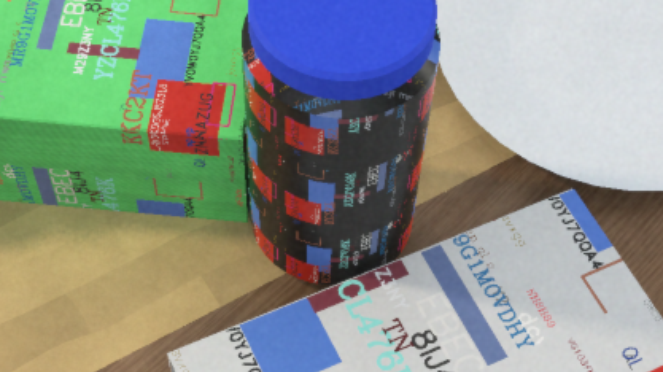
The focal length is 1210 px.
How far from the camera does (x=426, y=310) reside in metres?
0.52

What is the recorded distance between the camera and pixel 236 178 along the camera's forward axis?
53.9cm

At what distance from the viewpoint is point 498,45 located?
626 mm

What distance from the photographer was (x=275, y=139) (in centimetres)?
46.8

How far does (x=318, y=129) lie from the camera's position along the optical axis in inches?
17.66

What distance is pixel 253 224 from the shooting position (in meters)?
0.55

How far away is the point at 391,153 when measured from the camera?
18.52 inches

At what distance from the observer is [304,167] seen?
1.549ft

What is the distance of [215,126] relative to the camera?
51.7cm
